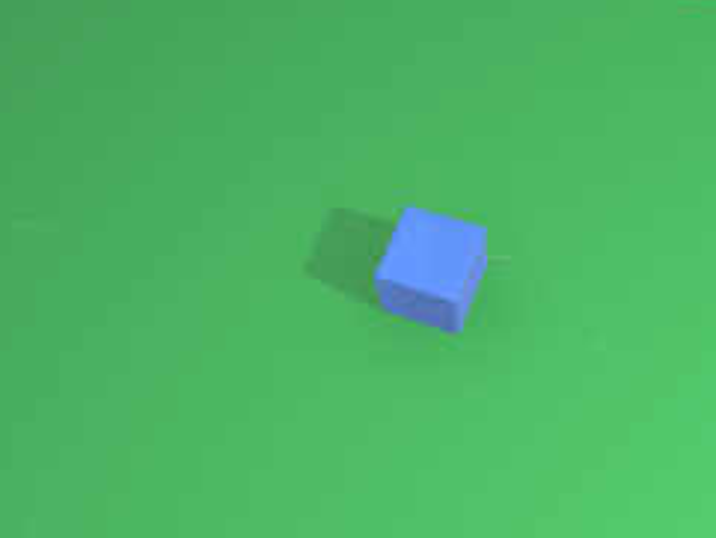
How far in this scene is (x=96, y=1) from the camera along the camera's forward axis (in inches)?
20.38

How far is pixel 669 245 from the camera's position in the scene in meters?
0.396

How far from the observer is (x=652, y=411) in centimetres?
36.1

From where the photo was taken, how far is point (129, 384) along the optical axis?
0.402 meters

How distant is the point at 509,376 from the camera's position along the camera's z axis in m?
0.378

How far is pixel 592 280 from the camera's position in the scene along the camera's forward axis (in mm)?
393

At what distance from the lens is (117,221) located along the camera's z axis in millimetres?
445

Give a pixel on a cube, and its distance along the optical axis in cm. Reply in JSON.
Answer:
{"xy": [432, 269], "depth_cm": 36.6}

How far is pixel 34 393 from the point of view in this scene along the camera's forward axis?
1.334 ft
